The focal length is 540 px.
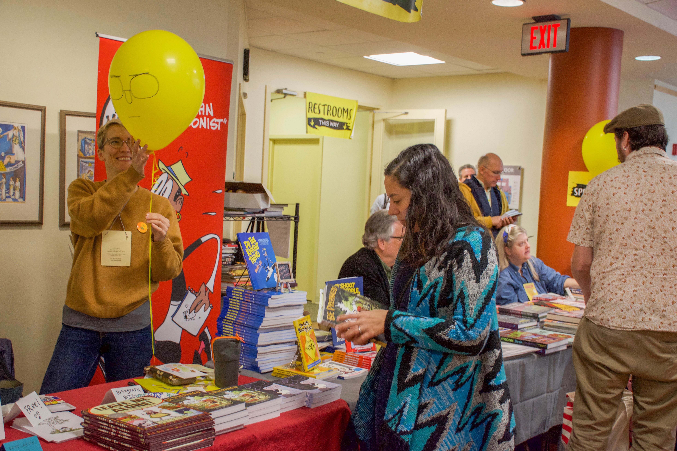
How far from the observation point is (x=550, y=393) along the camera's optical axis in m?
2.57

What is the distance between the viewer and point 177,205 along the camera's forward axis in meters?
2.88

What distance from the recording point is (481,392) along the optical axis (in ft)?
4.65

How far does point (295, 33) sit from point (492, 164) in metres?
2.43

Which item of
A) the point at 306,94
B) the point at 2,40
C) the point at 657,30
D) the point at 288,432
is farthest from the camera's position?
the point at 306,94

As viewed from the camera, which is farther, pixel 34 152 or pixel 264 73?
pixel 264 73

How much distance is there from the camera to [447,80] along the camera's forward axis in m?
7.09

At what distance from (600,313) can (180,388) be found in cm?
159

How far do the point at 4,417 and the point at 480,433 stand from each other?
1.25 m

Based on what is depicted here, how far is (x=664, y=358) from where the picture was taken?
6.71 feet

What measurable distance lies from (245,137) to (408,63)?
220cm

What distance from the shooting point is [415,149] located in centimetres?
148

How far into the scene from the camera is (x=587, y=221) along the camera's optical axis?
2206mm

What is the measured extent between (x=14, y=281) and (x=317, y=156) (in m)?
4.73

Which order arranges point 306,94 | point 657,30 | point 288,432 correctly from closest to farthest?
point 288,432
point 657,30
point 306,94

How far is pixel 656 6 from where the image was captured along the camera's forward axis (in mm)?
4188

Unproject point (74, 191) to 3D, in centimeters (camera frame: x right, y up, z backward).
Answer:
(-100, 13, -202)

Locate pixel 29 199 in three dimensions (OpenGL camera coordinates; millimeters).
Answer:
(-1704, 142, -2963)

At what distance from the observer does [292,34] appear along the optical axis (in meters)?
5.47

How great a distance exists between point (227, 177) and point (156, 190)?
4.66 feet

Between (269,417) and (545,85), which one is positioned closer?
(269,417)

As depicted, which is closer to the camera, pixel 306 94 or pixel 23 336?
pixel 23 336

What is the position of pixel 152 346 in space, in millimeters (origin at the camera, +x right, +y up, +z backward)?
(-744, -485, -2143)
